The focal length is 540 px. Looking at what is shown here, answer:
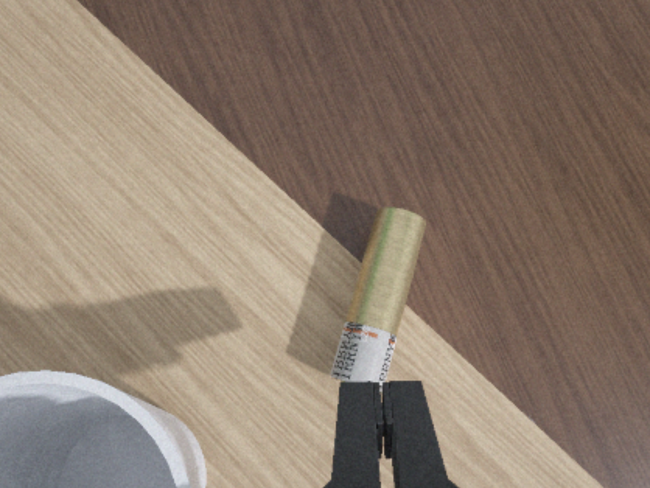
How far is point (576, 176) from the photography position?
242 mm

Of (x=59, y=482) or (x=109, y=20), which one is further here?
(x=109, y=20)

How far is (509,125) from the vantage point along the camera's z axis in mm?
247

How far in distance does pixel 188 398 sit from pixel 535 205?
168 millimetres

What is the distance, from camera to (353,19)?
0.846 feet

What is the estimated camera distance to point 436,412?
0.214m

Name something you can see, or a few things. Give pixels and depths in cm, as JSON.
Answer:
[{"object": "battery", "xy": [380, 297], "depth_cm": 20.4}, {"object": "cup", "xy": [66, 465], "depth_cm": 20.2}]

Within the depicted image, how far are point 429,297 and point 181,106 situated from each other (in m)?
0.138

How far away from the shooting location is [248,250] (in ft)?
0.748

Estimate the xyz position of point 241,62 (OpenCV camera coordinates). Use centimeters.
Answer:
(-3.8, -8.3, 25.0)

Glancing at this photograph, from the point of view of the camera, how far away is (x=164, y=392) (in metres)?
0.213

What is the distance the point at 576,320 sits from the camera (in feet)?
0.742

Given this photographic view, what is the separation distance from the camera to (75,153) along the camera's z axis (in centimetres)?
23.6

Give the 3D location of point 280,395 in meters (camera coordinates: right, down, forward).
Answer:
(-0.017, 0.060, 0.214)

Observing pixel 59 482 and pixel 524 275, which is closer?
pixel 59 482

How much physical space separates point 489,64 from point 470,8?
31mm

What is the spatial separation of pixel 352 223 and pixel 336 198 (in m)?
0.013

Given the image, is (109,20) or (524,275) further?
(109,20)
